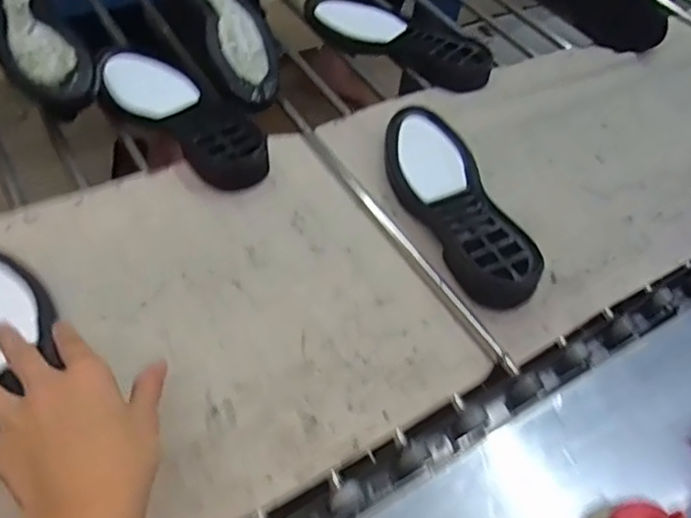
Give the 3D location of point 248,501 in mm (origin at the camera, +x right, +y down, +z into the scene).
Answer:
(-67, 169, 456)

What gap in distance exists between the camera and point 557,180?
0.663m

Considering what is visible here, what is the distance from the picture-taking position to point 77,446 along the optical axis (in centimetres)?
34.9

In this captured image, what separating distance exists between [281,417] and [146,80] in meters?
0.404

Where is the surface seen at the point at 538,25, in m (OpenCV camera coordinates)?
(0.266, -0.323, 0.850)

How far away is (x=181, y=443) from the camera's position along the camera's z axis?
0.479 meters

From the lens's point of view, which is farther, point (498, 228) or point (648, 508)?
point (498, 228)

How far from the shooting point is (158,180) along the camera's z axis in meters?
0.641

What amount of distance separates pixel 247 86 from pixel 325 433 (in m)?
0.397

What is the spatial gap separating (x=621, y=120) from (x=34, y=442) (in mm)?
674

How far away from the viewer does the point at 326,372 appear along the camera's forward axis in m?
0.521

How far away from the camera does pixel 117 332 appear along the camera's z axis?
529 millimetres

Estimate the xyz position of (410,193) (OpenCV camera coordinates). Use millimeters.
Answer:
(65, -66, 630)

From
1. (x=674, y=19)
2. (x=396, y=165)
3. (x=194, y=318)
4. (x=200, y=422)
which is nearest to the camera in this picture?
(x=200, y=422)

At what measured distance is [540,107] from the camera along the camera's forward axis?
71.5 centimetres

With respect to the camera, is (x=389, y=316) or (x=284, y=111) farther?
(x=284, y=111)

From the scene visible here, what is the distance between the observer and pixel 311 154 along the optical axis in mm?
683

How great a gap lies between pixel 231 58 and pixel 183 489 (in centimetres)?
45.3

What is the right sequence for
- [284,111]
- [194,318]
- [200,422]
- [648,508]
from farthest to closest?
[284,111], [194,318], [200,422], [648,508]

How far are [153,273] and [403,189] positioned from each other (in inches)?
9.86

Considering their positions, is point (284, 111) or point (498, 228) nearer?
point (498, 228)

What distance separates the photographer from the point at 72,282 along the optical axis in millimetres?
549

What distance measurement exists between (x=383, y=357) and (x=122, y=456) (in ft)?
0.779
